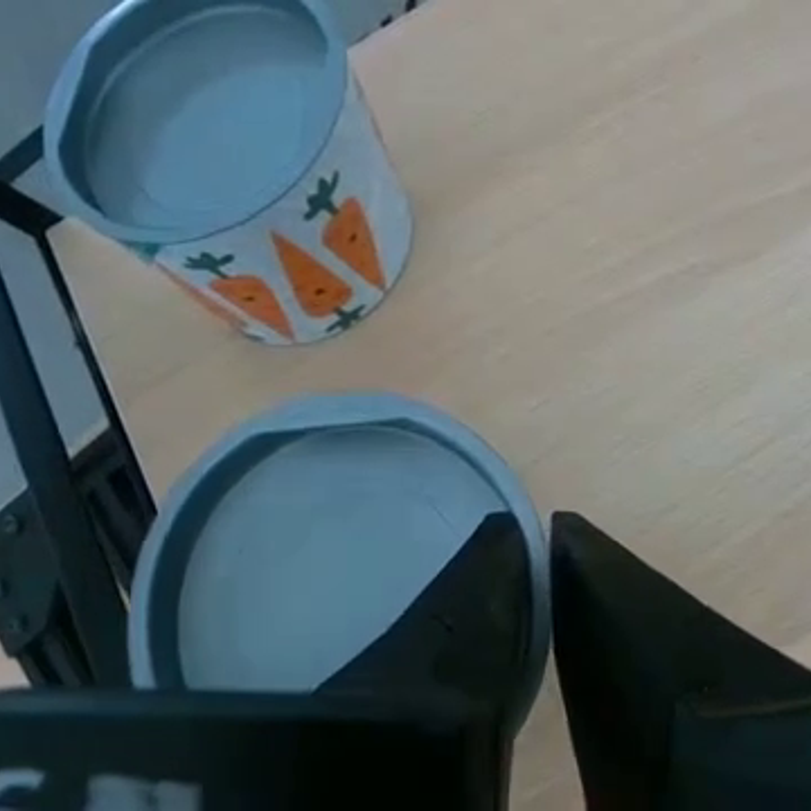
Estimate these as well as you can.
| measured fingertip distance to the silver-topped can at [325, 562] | 34mm. |
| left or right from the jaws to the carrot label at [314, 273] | Left. |
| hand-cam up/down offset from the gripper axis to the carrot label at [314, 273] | Up by 29mm. |
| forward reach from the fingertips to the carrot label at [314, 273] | 66mm. |
